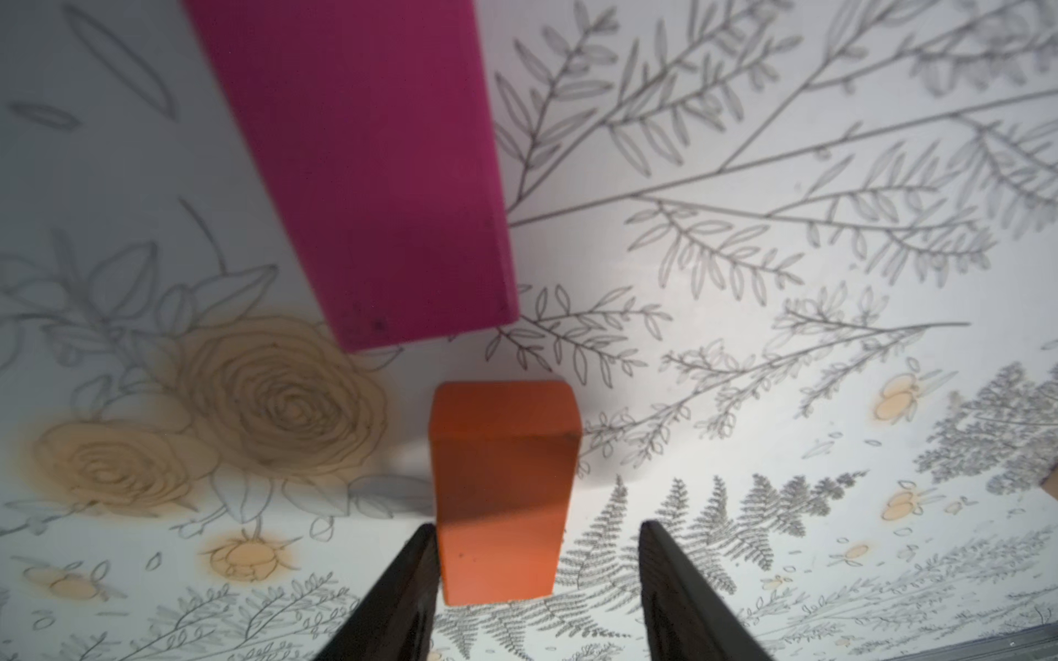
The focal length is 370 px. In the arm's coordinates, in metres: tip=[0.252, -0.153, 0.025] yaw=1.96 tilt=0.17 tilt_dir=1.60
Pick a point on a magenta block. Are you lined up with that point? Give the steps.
Magenta block: at (367, 171)
Spot straight below the gripper: (534, 537)
Error right in the image ≈ -0.022 m
Error up in the image ≈ 0.084 m
Image right, in the arm's axes = (cos(yaw), sin(yaw)) = (cos(1.96), sin(1.96)) = (-0.379, 0.925)
Image up, in the arm's axes = (-sin(yaw), cos(yaw)) = (-0.925, -0.379)
Move = error right × image right + error up × image up = -0.022 × (-0.379, 0.925) + 0.084 × (-0.925, -0.379) = (-0.069, -0.052) m
Goal = tip + move = (0.252, -0.153) + (-0.069, -0.052) = (0.183, -0.205) m
Distance to move = √((-0.069)² + (-0.052)²) = 0.086 m
Lined up (within 0.02 m)? 0.086 ≥ 0.02, so no
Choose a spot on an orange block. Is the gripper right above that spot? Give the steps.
Orange block: at (505, 492)
Spot straight below the gripper: (534, 537)
Error right in the image ≈ -0.007 m
Error up in the image ≈ 0.021 m
Image right, in the arm's axes = (cos(yaw), sin(yaw)) = (cos(1.96), sin(1.96)) = (-0.379, 0.925)
Image up, in the arm's axes = (-sin(yaw), cos(yaw)) = (-0.925, -0.379)
Move = error right × image right + error up × image up = -0.007 × (-0.379, 0.925) + 0.021 × (-0.925, -0.379) = (-0.017, -0.014) m
Goal = tip + move = (0.252, -0.153) + (-0.017, -0.014) = (0.235, -0.167) m
Distance to move = √((-0.017)² + (-0.014)²) = 0.022 m
Lined up (within 0.02 m)? 0.022 ≥ 0.02, so no
